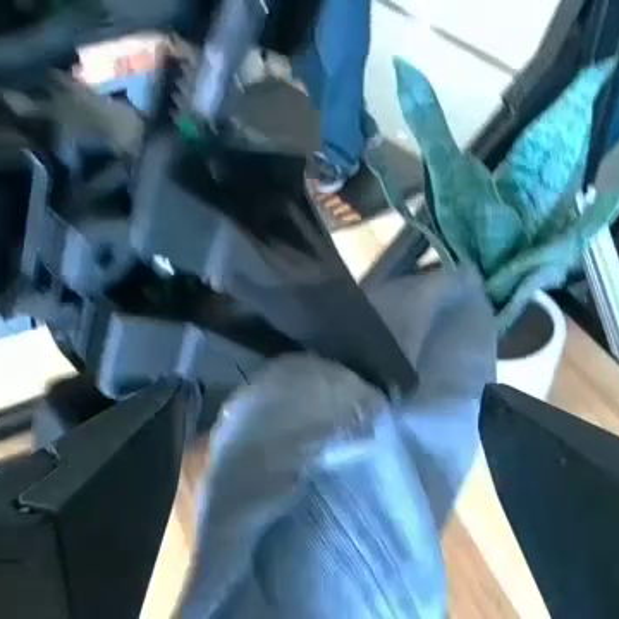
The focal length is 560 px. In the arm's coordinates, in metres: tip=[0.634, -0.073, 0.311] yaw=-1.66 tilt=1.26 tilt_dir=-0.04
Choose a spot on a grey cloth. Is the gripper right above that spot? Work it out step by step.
Grey cloth: at (339, 465)
Going straight down, the gripper lands at: (355, 459)
Error right in the image ~ -0.003 m
Error up in the image ~ 0.000 m
Image right, in the arm's axes = (cos(yaw), sin(yaw)) = (cos(-1.66), sin(-1.66)) = (-0.089, -0.996)
Image up, in the arm's axes = (-sin(yaw), cos(yaw)) = (0.996, -0.089)
Move = error right * image right + error up * image up = -0.003 * (-0.089, -0.996) + 0.000 * (0.996, -0.089) = (0.000, 0.003) m
Target = tip + move = (0.634, -0.073) + (0.000, 0.003) = (0.634, -0.070) m
Length of the move = sqrt(0.000**2 + 0.003**2) = 0.003 m
Lined up (within 0.02 m)? 0.003 < 0.02, so yes
